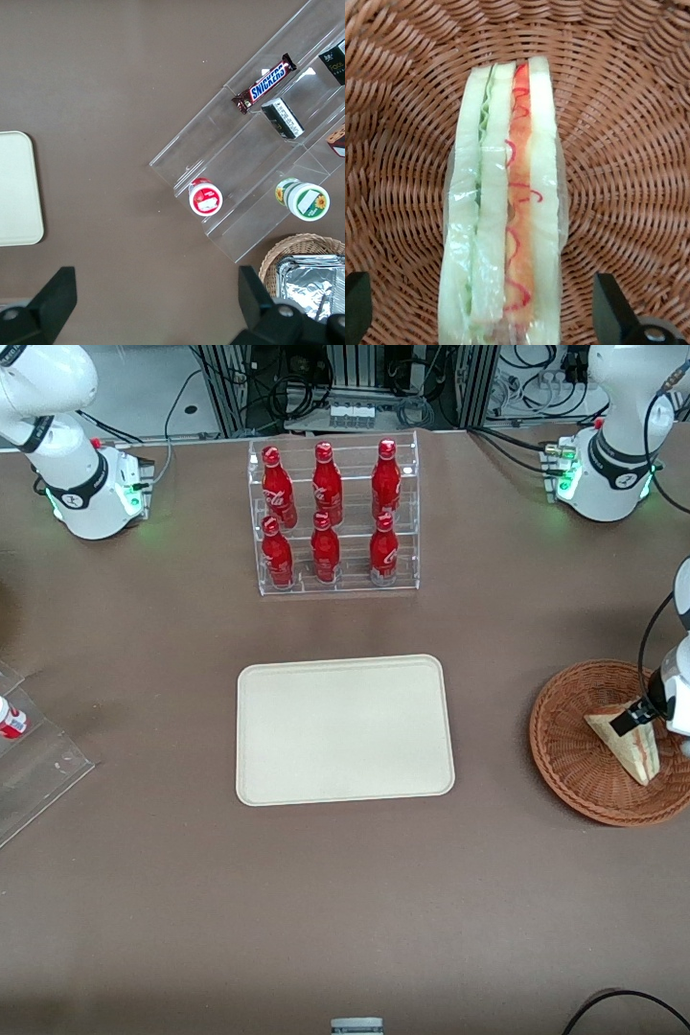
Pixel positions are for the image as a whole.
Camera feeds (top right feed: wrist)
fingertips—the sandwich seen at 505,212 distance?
1.3 inches
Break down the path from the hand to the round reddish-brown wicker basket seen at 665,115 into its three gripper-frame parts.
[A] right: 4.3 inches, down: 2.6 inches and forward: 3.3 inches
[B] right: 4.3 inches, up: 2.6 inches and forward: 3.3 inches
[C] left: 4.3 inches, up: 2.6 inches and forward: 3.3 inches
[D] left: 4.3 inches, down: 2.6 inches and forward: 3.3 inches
B
